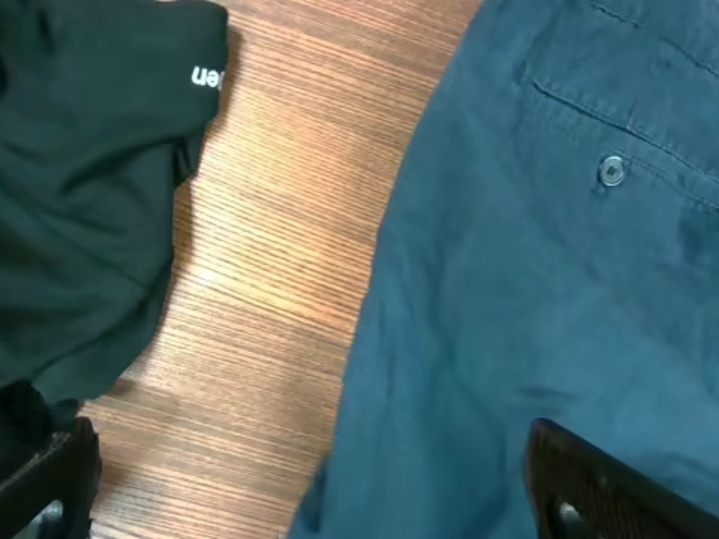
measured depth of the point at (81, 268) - 199 millimetres
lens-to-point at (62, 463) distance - 77 millimetres
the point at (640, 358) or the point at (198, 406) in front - the point at (198, 406)
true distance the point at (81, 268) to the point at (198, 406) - 84 millimetres
